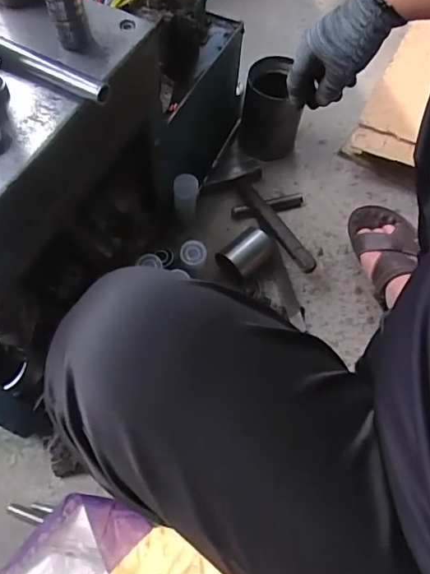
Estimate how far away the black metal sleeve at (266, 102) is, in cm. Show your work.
Opposite edges: (281, 56), (263, 161)
Physical span ~ 21.5 cm
Span in pixels = sqrt((281 - 263)**2 + (161 - 56)**2) = 107 px
Focal length ~ 490 px
Distance = focal length * physical span / span in pixels = 490 * 21.5 / 107 = 98.5 cm
